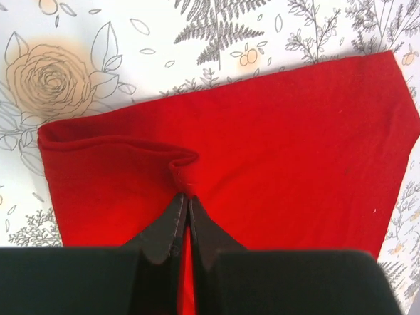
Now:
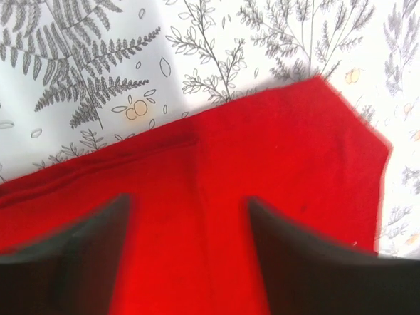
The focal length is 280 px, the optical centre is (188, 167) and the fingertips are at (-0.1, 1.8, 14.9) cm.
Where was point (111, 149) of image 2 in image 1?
[221, 89]
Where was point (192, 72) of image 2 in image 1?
[296, 31]
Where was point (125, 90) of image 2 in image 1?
[245, 37]
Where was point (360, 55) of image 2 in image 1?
[418, 41]
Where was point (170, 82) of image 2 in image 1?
[279, 37]
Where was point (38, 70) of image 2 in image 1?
[186, 6]
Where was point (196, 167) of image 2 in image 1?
[279, 117]
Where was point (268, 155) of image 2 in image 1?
[334, 116]
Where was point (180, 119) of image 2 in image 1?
[278, 72]
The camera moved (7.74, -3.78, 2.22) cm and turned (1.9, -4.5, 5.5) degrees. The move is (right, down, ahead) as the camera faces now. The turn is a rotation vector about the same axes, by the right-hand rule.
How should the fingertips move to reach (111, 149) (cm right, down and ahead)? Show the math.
Match in image 1: (221, 89)
Lens distortion: small
With the camera's turn undone = (221, 89) rotated by (-1.9, 4.5, -5.5) degrees = (236, 94)
Disparity in x = 236 − 111 = 125 px
Pixels from centre = 236 − 188 = 48 px
Depth = (focal length × move right − pixels from centre × move ahead) / disparity = (280 × 7.74 − 48 × 2.22) / 125 = (2167.2 − 106.56) / 125 = 2060.64 / 125 = 16.5 cm
Right of the camera = (x − centre x) × depth / focal length = (111 − 188) × 16.5 / 280 = -4.5 cm
Down from the camera = (y − centre y) × depth / focal length = (149 − 167) × 16.5 / 280 = -1.1 cm
From the fingertips = (right, down, depth) − fingertips = (-4.5, -1.1, 16.5) − (-0.1, 1.8, 14.9) = (-4.4, -2.9, 1.6) cm
Between the fingers? no
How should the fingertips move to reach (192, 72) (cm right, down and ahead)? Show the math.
Match in image 1: (296, 31)
Lens distortion: small
With the camera's turn undone = (296, 31) rotated by (-1.9, 4.5, -5.5) degrees = (307, 27)
Disparity in x = 307 − 192 = 115 px
Pixels from centre = 307 − 188 = 119 px
Depth = (focal length × move right − pixels from centre × move ahead) / disparity = (280 × 7.74 − 119 × 2.22) / 115 = (2167.2 − 264.18) / 115 = 1903.02 / 115 = 16.5 cm
Right of the camera = (x − centre x) × depth / focal length = (192 − 188) × 16.5 / 280 = 0.2 cm
Down from the camera = (y − centre y) × depth / focal length = (72 − 167) × 16.5 / 280 = -5.6 cm
From the fingertips = (right, down, depth) − fingertips = (0.2, -5.6, 16.5) − (-0.1, 1.8, 14.9) = (0.3, -7.4, 1.6) cm
Between the fingers? no
